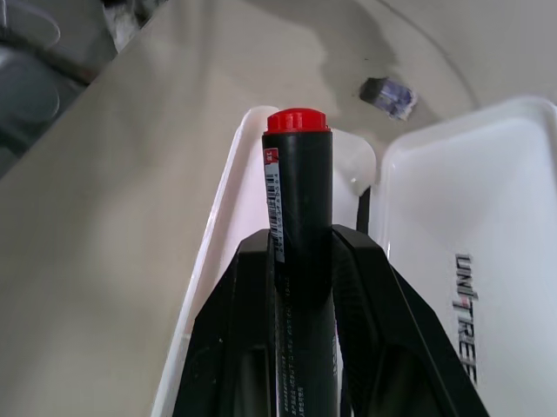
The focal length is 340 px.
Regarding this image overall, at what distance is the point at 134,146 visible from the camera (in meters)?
0.181

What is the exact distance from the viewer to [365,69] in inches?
9.87

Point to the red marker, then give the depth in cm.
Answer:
(298, 208), 8.9 cm

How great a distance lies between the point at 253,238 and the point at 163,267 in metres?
0.088

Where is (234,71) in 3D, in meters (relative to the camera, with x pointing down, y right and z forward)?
(-0.086, -0.025, 0.216)

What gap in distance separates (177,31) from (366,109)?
0.442ft

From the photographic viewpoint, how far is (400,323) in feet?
0.203

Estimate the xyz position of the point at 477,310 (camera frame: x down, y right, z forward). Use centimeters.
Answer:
(4.6, 9.1, 15.3)

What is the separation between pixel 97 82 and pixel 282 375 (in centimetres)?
18.0

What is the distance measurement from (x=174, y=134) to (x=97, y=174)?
45mm

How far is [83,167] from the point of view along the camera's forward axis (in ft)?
0.559

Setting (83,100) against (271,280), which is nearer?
(271,280)

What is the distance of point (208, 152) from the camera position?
0.190 meters

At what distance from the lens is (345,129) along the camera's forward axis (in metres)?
0.227

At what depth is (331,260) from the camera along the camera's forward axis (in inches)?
3.68

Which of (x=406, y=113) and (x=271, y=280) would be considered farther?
(x=406, y=113)

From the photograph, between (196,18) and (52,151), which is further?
(196,18)

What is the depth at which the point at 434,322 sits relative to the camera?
0.064 meters
